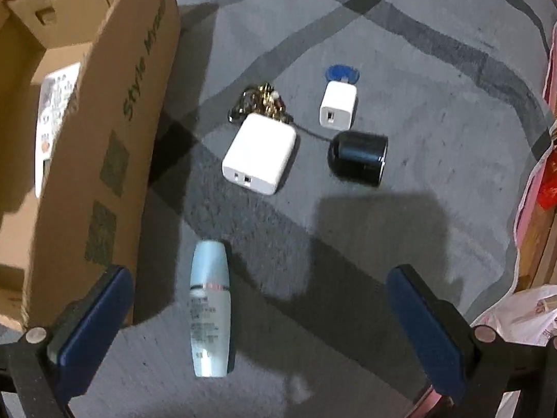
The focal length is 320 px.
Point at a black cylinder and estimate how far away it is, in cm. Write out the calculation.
Pixel: (358, 153)
Opposite edges: (352, 181), (361, 132)
Apparent size = sqrt((361 - 352)^2 + (181 - 132)^2) = 50 px
Real size: about 3.6 cm
Distance from the camera = focal length * real size / apparent size = 320 * 3.6 / 50 = 23.0 cm
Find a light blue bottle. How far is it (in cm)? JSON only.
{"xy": [209, 306], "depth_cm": 17.7}
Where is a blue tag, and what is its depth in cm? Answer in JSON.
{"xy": [341, 73], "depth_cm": 28.2}
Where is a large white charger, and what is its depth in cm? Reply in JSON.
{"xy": [260, 154], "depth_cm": 23.0}
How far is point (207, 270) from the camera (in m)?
0.19
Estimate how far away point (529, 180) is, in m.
0.26
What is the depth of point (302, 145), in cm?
25.3
